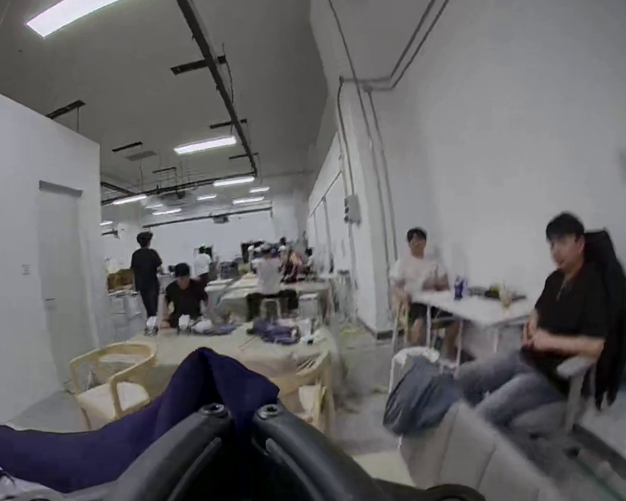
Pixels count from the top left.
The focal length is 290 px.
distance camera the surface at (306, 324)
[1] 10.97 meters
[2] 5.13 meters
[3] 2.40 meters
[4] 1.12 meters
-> 3
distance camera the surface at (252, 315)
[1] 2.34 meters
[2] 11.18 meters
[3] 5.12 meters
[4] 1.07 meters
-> 3
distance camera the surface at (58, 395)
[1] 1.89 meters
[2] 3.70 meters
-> 1
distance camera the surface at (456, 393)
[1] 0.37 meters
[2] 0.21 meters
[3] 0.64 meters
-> 3
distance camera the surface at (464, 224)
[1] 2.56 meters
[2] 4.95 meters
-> 1
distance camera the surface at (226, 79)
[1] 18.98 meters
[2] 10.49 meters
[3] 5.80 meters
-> 3
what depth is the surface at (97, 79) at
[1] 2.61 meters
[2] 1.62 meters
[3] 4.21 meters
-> 3
